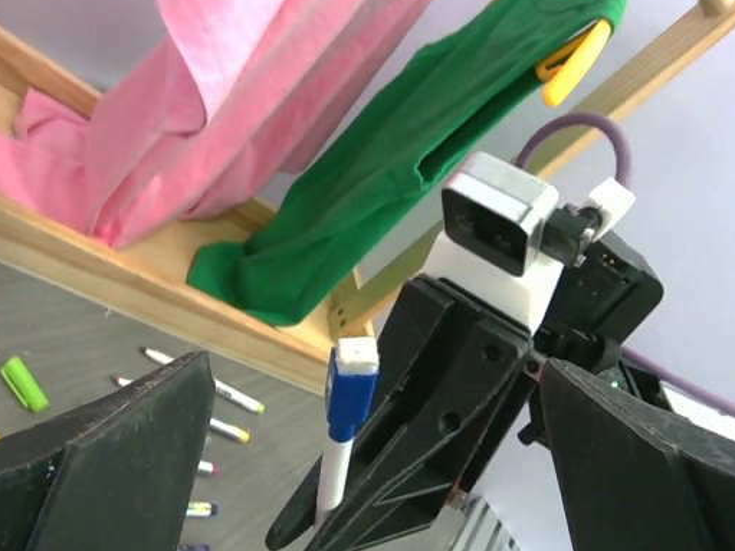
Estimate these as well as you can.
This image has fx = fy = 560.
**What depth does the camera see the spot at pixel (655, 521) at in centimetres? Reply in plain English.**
It's about 8.5 cm away.

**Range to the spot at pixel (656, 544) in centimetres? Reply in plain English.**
About 8.5 cm from the camera.

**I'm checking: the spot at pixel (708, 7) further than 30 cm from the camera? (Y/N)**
Y

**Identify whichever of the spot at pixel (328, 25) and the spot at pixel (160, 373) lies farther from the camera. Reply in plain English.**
The spot at pixel (328, 25) is the more distant one.

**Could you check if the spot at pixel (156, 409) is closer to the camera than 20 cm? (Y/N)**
Y

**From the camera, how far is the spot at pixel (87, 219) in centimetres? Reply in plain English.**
Around 48.9 cm.

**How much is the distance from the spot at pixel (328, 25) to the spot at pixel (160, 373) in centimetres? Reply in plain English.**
Estimated: 40.8 cm.

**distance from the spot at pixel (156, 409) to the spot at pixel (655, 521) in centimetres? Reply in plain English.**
Estimated: 9.3 cm.

